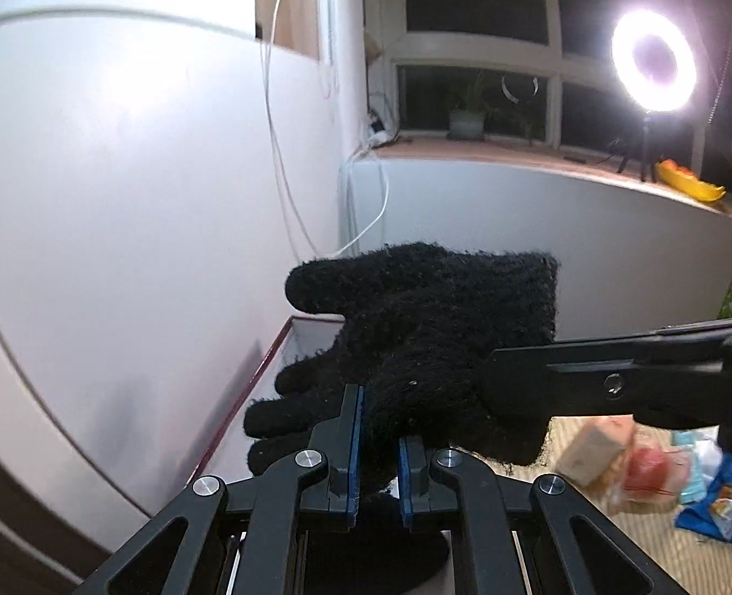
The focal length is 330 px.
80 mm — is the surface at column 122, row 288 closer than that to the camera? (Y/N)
N.
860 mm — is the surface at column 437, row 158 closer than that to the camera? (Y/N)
Y.
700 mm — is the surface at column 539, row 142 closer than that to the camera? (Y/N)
N.
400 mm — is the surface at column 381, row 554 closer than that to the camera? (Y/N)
Y.
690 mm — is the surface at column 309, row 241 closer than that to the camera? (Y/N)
Y.
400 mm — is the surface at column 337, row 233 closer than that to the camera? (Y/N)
N.
